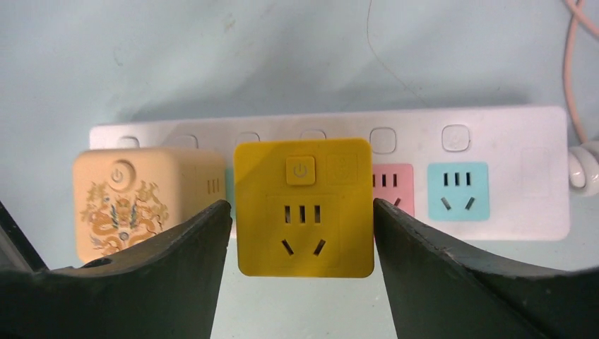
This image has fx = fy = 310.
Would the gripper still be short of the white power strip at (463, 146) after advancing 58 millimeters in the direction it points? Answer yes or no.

no

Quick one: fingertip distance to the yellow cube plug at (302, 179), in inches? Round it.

About 1 inch.

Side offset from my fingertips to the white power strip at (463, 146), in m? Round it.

0.09 meters right, approximately.

